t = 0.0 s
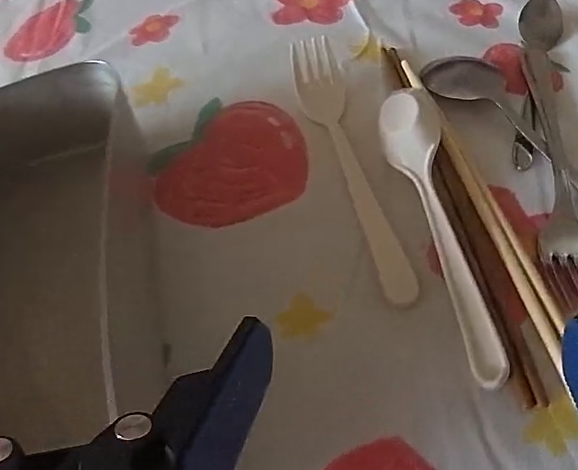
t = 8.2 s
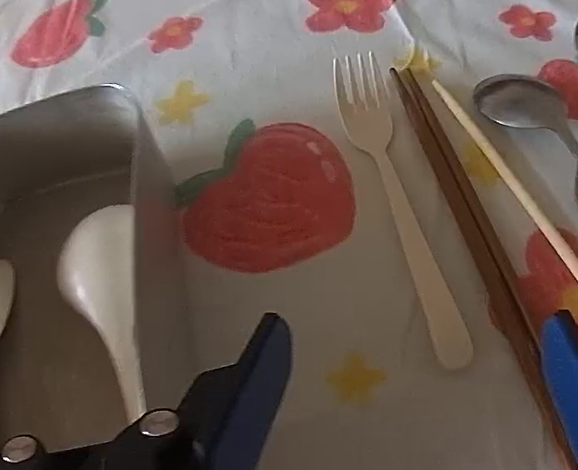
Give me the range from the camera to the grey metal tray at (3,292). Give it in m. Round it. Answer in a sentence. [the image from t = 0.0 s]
The grey metal tray at (3,292) appears at a camera distance of 0.22 metres.
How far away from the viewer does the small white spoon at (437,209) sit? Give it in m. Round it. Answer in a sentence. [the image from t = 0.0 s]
Along the camera's viewing axis, the small white spoon at (437,209) is 0.21 metres out.
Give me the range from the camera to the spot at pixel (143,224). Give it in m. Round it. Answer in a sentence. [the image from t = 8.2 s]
From the look of it, the spot at pixel (143,224) is 0.17 metres from the camera.
